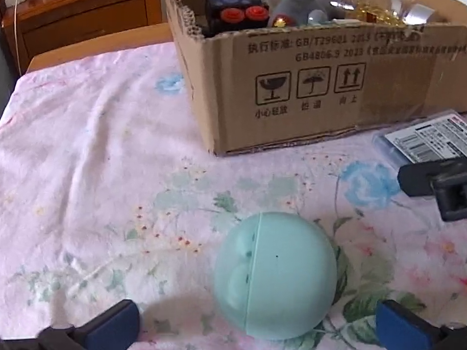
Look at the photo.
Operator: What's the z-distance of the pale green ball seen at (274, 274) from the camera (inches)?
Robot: Roughly 5.5 in
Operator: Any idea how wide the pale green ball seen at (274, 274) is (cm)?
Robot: Roughly 5.1 cm
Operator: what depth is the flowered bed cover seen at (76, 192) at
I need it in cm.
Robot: Roughly 20.1 cm
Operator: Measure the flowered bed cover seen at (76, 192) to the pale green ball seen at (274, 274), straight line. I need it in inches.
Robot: Roughly 5.4 in
